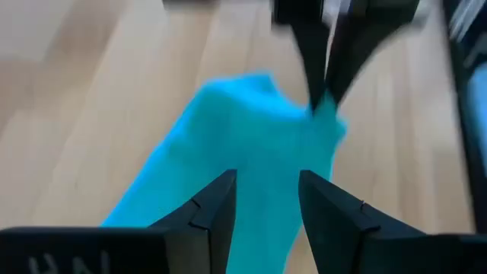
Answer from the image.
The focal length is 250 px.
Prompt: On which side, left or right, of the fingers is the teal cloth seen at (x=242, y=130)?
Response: left

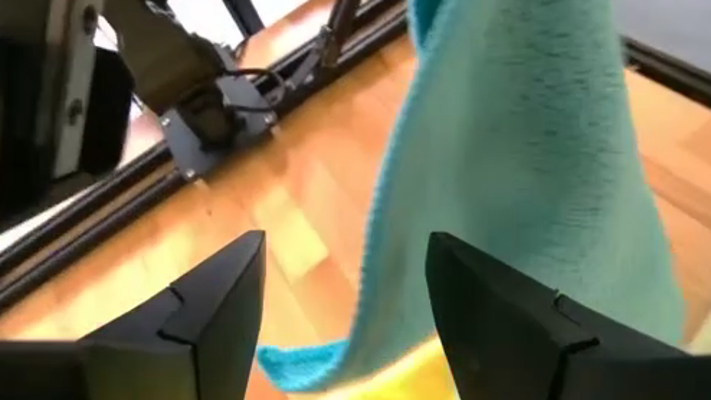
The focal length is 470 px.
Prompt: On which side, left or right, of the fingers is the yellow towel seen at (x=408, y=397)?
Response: right

